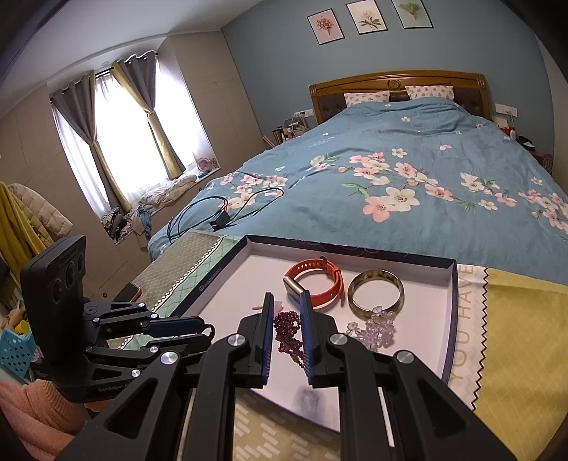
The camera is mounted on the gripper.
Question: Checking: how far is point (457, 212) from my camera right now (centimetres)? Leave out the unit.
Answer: 36.9

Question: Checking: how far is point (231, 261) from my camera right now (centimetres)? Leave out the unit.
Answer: 32.3

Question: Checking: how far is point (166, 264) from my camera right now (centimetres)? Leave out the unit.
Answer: 42.1

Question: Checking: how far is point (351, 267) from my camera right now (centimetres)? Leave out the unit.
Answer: 25.5

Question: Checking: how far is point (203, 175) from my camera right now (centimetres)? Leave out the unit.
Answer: 228.8

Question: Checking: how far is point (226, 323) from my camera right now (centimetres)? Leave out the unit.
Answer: 25.0

